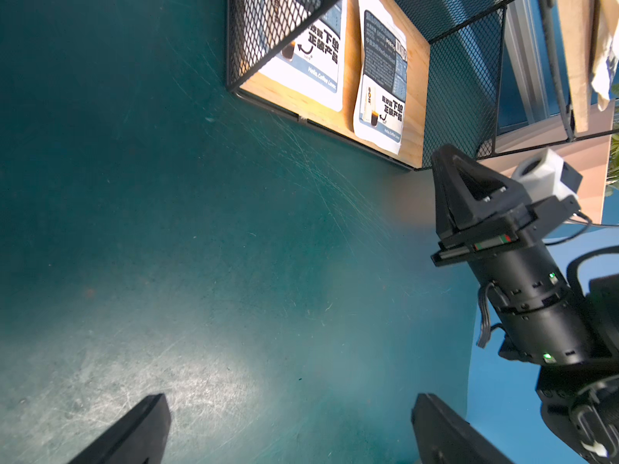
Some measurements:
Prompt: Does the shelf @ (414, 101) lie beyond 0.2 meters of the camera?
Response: yes

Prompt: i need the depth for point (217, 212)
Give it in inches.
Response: around 7.2 inches

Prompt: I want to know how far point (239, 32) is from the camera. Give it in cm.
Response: around 17.9 centimeters

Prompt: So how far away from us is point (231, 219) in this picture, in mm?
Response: around 190 millimeters

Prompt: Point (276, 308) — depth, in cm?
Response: around 22.2 centimeters

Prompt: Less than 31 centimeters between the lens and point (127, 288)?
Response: yes

